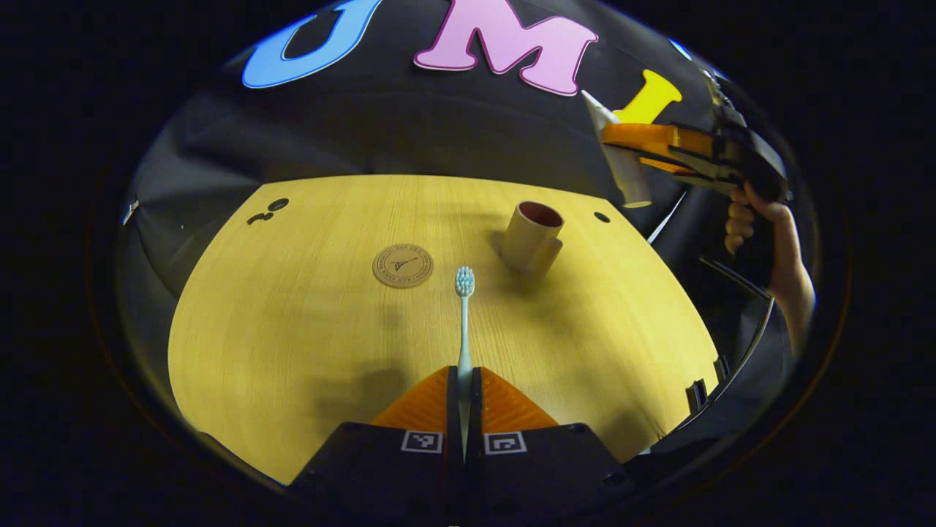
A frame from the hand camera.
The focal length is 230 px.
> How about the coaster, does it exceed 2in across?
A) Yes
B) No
A) Yes
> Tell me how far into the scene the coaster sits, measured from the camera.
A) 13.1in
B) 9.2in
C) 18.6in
A) 13.1in
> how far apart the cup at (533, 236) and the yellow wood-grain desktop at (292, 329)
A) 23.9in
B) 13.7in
B) 13.7in
